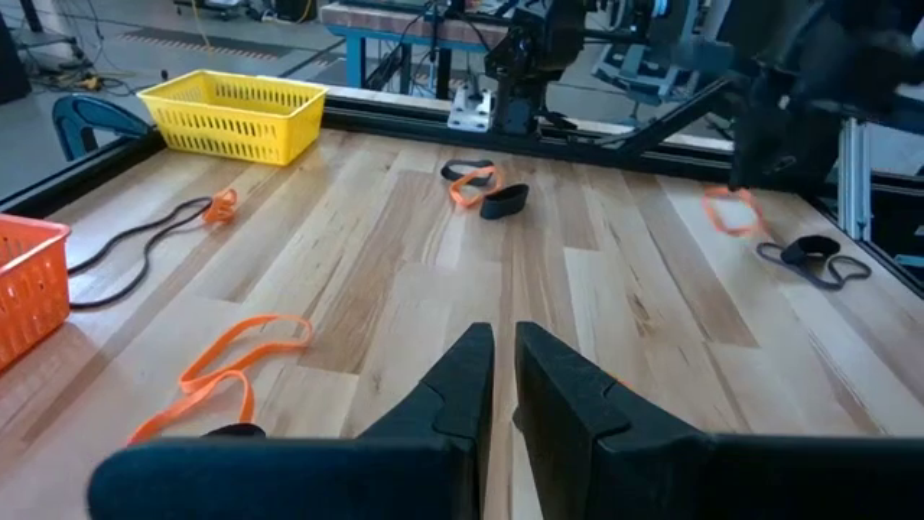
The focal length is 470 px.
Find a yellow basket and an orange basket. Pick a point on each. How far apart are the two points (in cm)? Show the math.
Yellow basket: pixel (236, 116), depth ≈ 44.0 cm
Orange basket: pixel (33, 266), depth ≈ 23.9 cm
Difference in the image plane ≈ 14.1 cm
Depth difference = 44.0 − 23.9 = 20.1 cm
Straight-line distance = √(difference in the image plane² + depth difference²) = √(14.1² + 20.1²) = 24.6 cm
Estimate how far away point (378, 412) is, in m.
0.247
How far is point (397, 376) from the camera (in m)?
0.269
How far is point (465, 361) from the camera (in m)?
0.081
